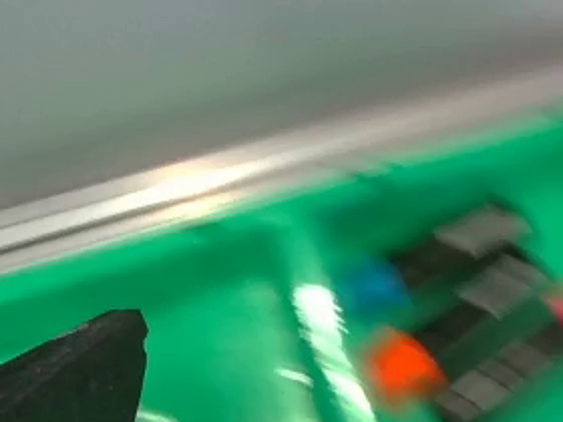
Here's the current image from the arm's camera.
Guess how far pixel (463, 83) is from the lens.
0.415 m

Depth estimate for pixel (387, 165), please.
0.299 m

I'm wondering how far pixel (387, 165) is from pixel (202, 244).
0.075 m

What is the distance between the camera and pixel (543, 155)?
0.318 m

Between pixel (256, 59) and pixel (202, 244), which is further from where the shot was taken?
pixel (256, 59)

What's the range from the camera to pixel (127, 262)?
0.279 m

